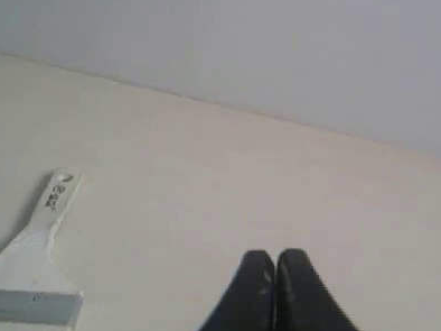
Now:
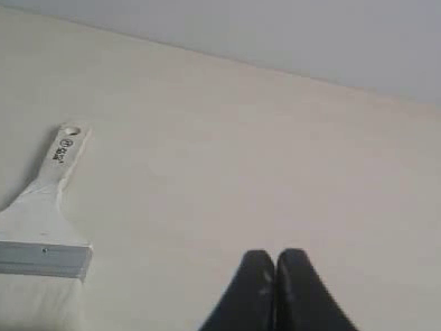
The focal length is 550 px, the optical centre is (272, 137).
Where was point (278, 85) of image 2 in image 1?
[268, 132]
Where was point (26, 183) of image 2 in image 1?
[17, 230]
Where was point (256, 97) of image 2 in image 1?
[247, 143]
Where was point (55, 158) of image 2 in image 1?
[47, 205]
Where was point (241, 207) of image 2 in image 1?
[231, 252]
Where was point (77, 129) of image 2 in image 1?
[70, 175]
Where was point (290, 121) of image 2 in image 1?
[280, 167]
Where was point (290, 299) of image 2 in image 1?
on the gripper
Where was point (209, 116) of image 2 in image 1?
[200, 162]
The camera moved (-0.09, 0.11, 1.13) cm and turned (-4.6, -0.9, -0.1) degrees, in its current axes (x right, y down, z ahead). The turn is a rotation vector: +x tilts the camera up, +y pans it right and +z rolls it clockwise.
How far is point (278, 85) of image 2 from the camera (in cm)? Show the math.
In image 1: (268, 132)
Lens distortion: small
With the camera's turn undone = (268, 132) rotated by (4.6, 0.9, 0.1) degrees = (277, 88)
Parallax in y = 88 - 85 = 3 px, too small to triangulate
Depth ≈ 65.0 cm
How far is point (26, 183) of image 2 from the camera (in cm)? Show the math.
In image 1: (17, 230)
Lens distortion: small
With the camera's turn undone = (17, 230) rotated by (4.6, 0.9, 0.1) degrees = (30, 184)
Parallax in x = 30 - 26 = 4 px, too small to triangulate
Depth ≈ 43.2 cm
